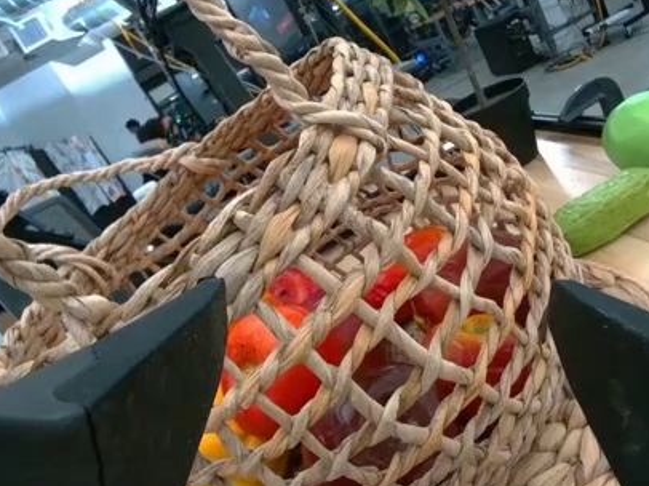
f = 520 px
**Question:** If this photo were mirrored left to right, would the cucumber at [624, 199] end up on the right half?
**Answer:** no

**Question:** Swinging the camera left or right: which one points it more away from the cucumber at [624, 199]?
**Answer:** left

